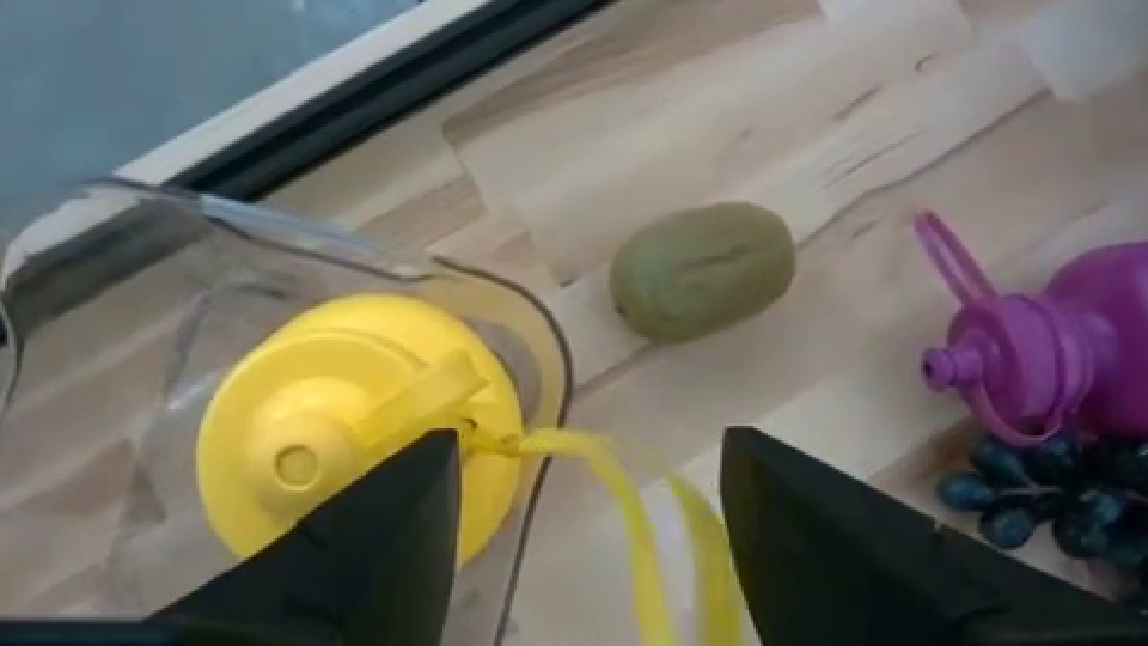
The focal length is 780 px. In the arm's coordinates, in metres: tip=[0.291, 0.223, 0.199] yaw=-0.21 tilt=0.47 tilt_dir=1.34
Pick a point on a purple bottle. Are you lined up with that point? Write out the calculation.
Purple bottle: pixel (1137, 350)
Where the gripper would land: (547, 430)
Gap right in the picture ≈ 0.202 m
Gap up in the picture ≈ 0.027 m
Picture right, in the arm's axes = (cos(yaw), sin(yaw)) = (cos(-0.21), sin(-0.21)) = (0.978, -0.208)
Picture up, in the arm's axes = (-sin(yaw), cos(yaw)) = (0.208, 0.978)
Move = gap right · picture right + gap up · picture up = 0.202 · (0.978, -0.208) + 0.027 · (0.208, 0.978) = (0.203, -0.016) m
Goal = tip + move = (0.291, 0.223) + (0.203, -0.016) = (0.494, 0.207) m
Length of the move = √(0.203² + (-0.016)²) = 0.204 m
Lined up (within 0.02 m)? 0.204 ≥ 0.02, so no
